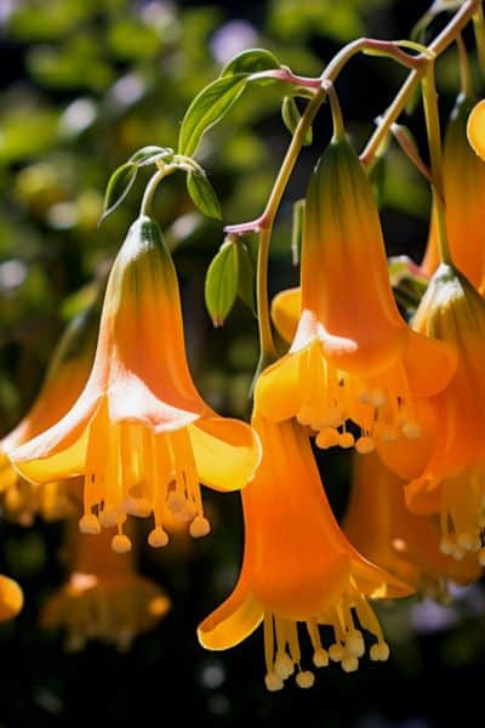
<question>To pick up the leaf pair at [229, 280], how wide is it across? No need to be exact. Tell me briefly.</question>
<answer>Around 8 millimeters, I'd say.</answer>
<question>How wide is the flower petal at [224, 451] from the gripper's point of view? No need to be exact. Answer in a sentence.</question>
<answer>It measures about 13 millimeters.</answer>
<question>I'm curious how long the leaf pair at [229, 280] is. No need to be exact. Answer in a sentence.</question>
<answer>It's 16 millimeters long.</answer>
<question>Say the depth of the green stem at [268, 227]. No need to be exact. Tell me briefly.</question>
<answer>Roughly 318 millimeters.</answer>
